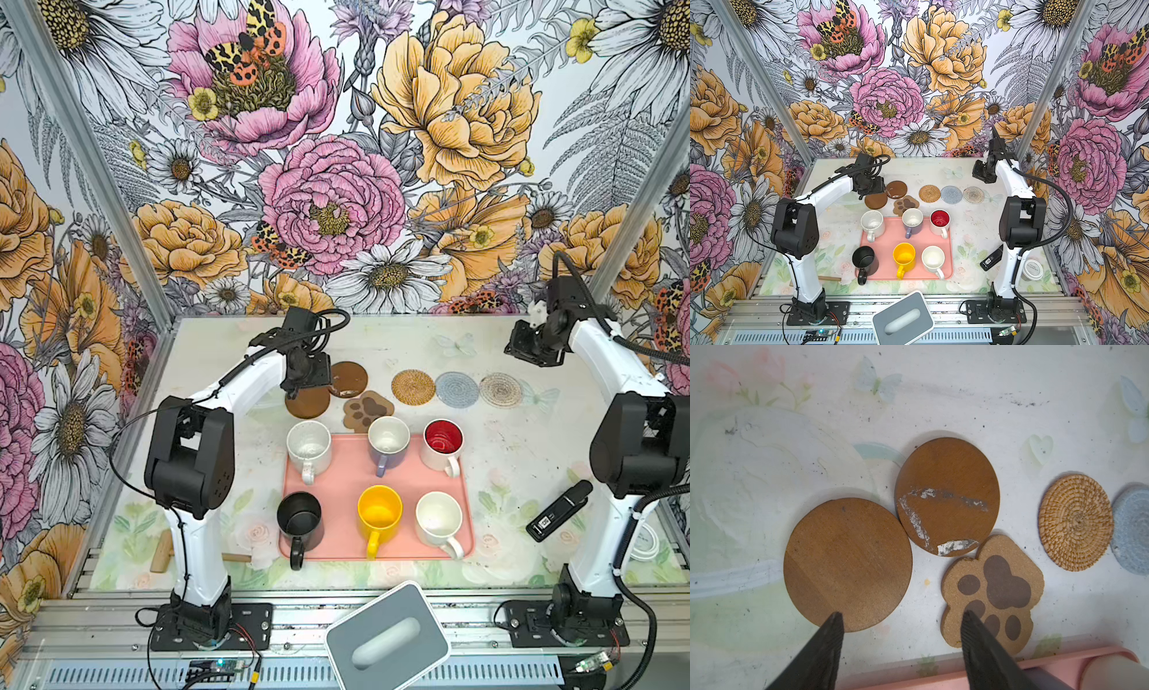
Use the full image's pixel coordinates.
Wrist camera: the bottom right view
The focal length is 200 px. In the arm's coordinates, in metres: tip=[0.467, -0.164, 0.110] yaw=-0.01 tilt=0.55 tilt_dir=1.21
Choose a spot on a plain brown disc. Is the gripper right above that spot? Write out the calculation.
Plain brown disc: at (847, 564)
Where the gripper would land: (882, 578)
Error right in the image ≈ -0.030 m
Error up in the image ≈ 0.013 m
Image right, in the arm's axes = (cos(yaw), sin(yaw)) = (cos(-0.01), sin(-0.01)) = (1.000, -0.010)
Image up, in the arm's axes = (-sin(yaw), cos(yaw)) = (0.010, 1.000)
Move = error right · image right + error up · image up = -0.030 · (1.000, -0.010) + 0.013 · (0.010, 1.000) = (-0.030, 0.013) m
Target = tip + move = (0.467, -0.164) + (-0.030, 0.013) = (0.437, -0.151) m
Distance to move = √((-0.030)² + 0.013²) = 0.033 m
Lined up (within 0.02 m)? 0.033 ≥ 0.02, so no
